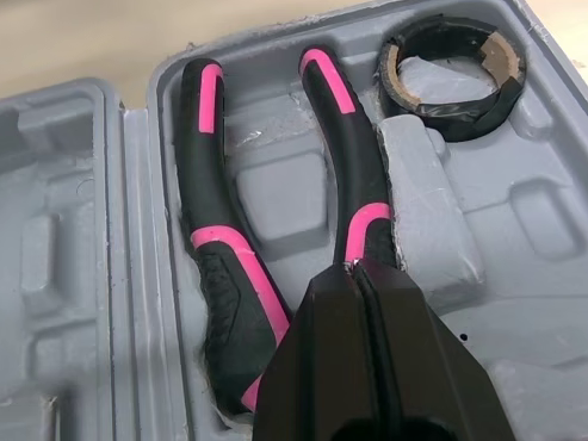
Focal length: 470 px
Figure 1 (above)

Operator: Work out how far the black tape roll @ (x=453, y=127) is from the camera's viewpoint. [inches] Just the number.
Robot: 5.3
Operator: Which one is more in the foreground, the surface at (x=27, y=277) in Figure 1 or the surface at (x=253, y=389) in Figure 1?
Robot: surface at (x=253, y=389) in Figure 1
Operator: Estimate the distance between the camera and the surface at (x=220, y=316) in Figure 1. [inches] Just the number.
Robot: 4.4
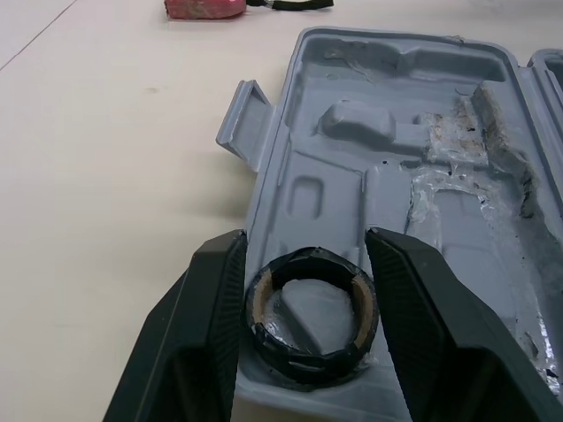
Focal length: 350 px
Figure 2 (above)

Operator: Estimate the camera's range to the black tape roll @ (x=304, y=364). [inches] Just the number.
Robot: 3.9
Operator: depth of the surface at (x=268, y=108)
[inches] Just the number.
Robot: 6.0
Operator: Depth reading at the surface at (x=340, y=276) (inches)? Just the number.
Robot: 4.7
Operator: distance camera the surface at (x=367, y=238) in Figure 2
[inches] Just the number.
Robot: 3.8
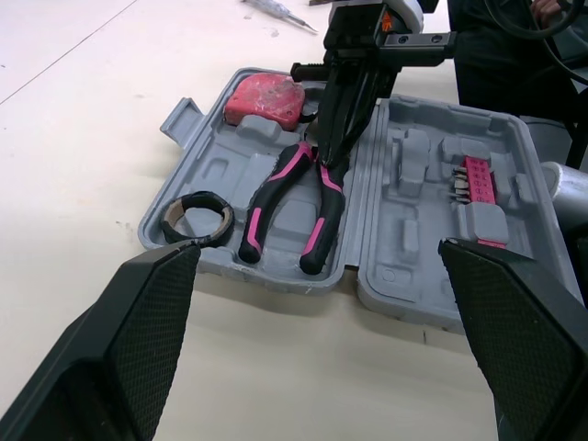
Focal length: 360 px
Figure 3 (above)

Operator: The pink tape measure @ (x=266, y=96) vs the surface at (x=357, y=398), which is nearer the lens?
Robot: surface at (x=357, y=398)
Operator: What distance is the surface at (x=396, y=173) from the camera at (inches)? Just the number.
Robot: 9.8
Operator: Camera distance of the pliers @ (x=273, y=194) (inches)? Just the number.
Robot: 8.8
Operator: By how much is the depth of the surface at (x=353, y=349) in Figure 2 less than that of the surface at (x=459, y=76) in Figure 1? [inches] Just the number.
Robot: 1.7
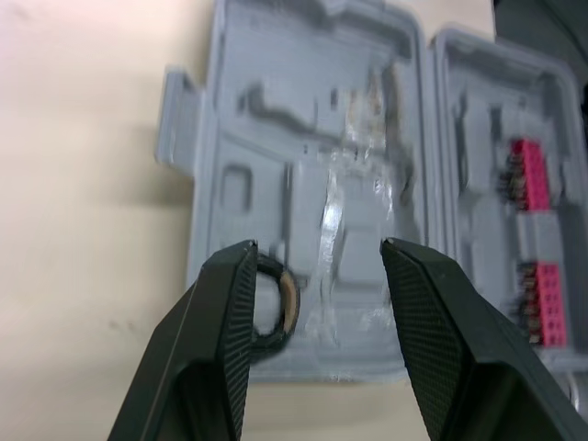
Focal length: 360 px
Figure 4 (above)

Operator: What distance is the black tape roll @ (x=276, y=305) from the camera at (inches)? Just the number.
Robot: 6.4
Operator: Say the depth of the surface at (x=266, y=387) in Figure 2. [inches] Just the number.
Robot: 3.7
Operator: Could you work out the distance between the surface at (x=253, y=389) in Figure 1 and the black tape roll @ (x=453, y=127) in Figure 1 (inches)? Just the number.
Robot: 3.6
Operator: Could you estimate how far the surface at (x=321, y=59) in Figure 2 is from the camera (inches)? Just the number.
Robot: 7.9
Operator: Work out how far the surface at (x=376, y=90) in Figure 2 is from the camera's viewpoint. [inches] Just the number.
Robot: 7.3
